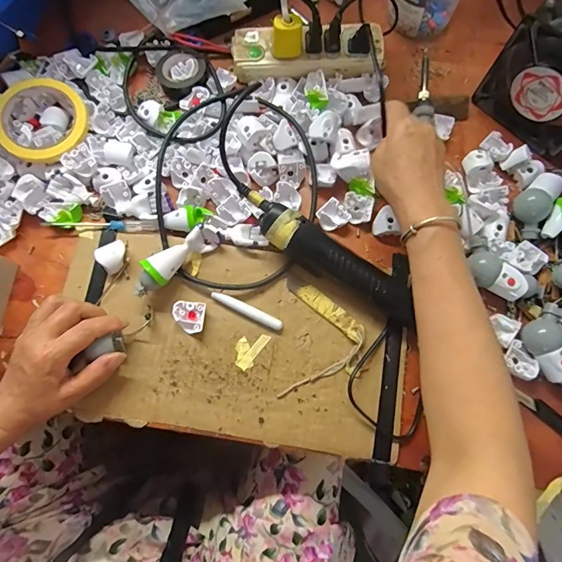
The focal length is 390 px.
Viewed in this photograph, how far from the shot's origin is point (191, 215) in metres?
0.430

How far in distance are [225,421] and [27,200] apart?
1.069 feet

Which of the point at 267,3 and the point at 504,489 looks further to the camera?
the point at 267,3

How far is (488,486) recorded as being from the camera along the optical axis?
0.248 m

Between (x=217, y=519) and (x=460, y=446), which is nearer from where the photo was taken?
(x=460, y=446)

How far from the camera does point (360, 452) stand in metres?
0.378

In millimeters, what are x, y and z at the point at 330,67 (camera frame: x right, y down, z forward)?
(59, -253, 468)

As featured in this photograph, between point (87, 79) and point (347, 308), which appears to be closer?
point (347, 308)

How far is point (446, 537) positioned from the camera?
0.730 feet

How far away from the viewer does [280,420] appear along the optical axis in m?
0.390

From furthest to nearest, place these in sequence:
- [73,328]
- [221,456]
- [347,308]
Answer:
[221,456] > [347,308] > [73,328]

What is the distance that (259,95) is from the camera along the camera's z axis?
1.567 ft

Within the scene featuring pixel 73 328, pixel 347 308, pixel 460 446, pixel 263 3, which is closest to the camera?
pixel 460 446

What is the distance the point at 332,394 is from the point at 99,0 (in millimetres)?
577

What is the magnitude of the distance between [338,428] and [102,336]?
0.799 ft

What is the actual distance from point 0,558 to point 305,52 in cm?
62.8

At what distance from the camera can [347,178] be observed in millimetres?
447

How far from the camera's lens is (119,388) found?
0.400 metres

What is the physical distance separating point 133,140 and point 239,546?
469 mm

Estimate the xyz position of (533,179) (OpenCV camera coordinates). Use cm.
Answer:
(28.3, -11.3, 44.2)

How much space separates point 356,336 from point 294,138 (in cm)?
23.4

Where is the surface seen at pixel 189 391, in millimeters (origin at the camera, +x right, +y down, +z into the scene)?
(-92, 112, 398)

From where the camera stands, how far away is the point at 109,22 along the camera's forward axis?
51.4 cm
